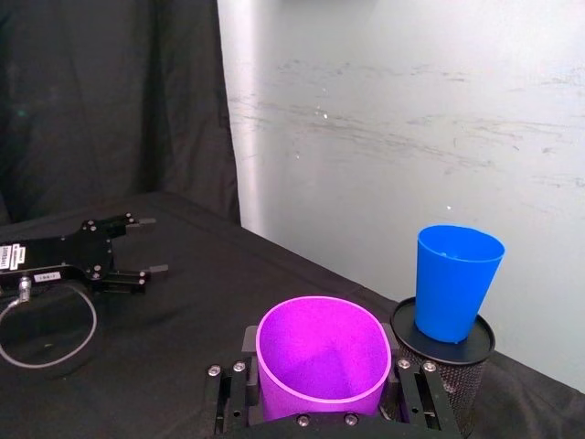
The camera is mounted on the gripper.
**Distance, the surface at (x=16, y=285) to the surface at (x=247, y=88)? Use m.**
0.802 m

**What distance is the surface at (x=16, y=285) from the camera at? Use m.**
0.344 m

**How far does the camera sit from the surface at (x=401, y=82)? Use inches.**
27.5 in

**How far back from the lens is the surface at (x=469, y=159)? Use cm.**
65.6 cm

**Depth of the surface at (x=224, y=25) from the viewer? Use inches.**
36.8 in

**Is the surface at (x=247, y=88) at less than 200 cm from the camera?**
yes

